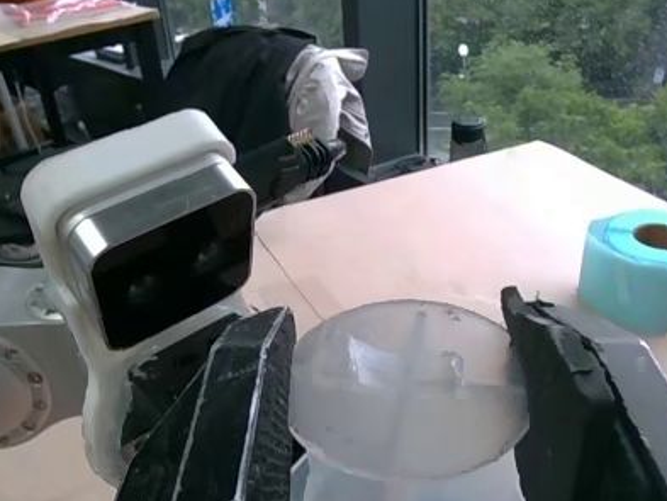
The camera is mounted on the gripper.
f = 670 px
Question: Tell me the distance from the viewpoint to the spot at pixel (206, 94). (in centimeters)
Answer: 115.2 cm

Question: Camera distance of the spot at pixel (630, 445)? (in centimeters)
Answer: 6.4 cm

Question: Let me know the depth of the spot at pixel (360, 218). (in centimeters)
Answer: 66.2 cm

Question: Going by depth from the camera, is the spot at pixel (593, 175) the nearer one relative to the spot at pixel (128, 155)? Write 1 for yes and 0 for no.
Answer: 0

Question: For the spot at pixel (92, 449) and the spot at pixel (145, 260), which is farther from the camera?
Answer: the spot at pixel (92, 449)

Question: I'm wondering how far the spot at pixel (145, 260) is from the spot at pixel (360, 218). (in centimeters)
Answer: 52.3 cm

